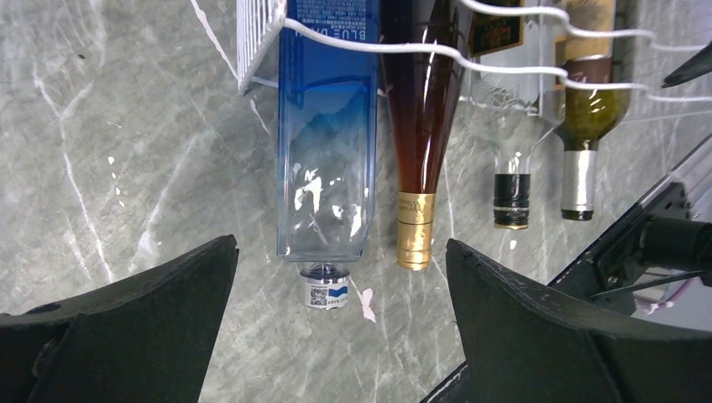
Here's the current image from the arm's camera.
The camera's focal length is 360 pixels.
Taking the point where the gripper's fingers meet when closed as the origin, give the x, y, z location of the racked blue bottle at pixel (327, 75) in centimeters along the camera axes, x right, y down, z forward. Answer: -1.0, -9.4, 6.6
